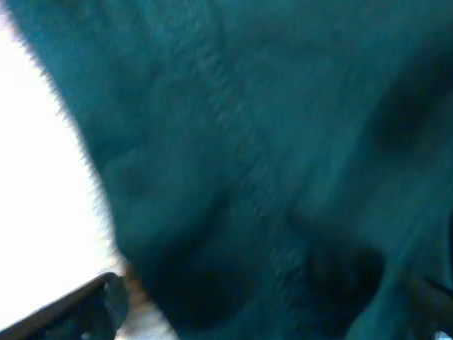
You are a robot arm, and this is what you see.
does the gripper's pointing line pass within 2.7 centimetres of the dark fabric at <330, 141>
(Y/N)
N
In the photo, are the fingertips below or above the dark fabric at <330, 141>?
Below.
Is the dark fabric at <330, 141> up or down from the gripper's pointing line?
Up.
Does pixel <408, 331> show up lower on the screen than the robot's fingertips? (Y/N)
Y.
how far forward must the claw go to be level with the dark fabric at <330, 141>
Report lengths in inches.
1.2 inches forward.
